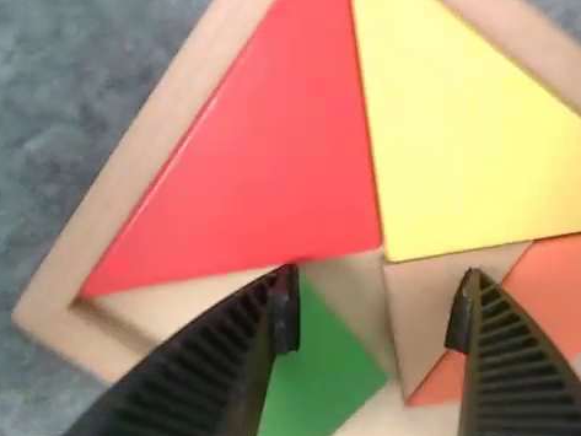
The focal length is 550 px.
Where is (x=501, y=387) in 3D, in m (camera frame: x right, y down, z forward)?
(0.035, 0.028, 0.090)

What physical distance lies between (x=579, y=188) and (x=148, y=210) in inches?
3.72

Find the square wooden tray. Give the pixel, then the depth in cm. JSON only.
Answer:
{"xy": [197, 90], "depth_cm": 11.7}

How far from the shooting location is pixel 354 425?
141 mm

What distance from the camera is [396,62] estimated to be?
11.3 cm

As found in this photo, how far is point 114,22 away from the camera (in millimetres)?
124

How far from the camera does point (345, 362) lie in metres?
0.133

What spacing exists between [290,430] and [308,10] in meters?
0.098

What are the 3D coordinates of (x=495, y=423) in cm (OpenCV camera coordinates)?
(3.1, 3.1, 8.3)

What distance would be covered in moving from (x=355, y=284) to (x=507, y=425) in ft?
0.168

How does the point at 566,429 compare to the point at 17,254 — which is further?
the point at 17,254

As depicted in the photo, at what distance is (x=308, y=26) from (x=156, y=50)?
3.5cm

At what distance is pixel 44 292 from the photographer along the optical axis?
0.131 m

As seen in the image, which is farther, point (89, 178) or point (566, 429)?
point (89, 178)

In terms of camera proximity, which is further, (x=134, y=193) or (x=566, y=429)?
(x=134, y=193)

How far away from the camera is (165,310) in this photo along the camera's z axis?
0.137 m

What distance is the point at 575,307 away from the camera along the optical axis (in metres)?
0.124

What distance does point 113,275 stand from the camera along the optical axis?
12.8 cm
